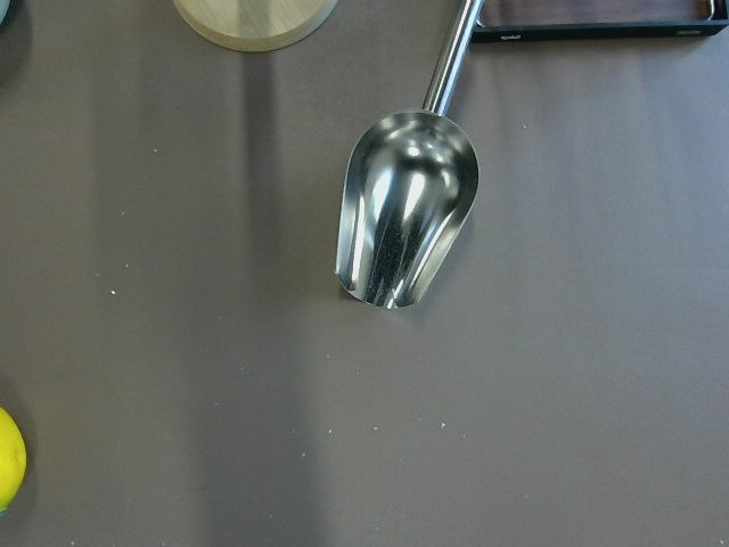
- In this photo, does the point at (2, 253) lie less than 30 in from the point the shot was taken from?
- yes
- If you measured straight from the point at (163, 332) to the point at (210, 258) with a ruler, what would you get? Round it.
- 3 in
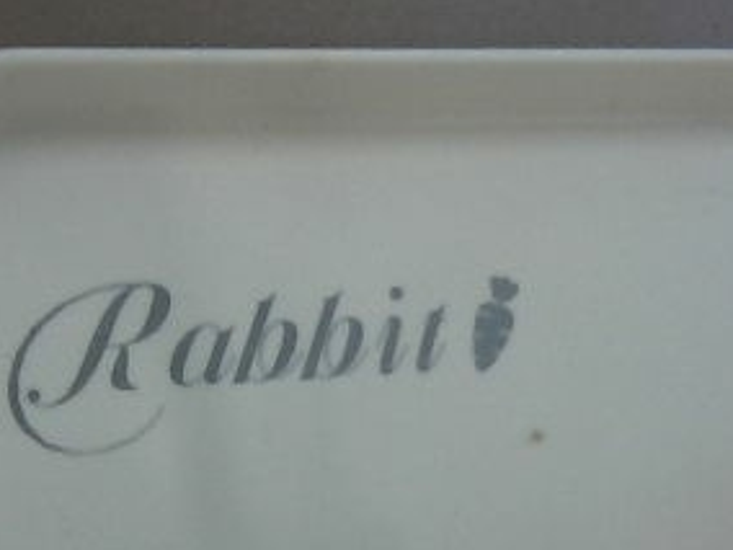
- In this photo, does the point at (576, 414) lie less than 4.4 in from the point the shot was taken from?
- no
- If you measured straight from the point at (682, 65) to the point at (117, 218) with a ruler, what would you get? Round it.
- 4 in
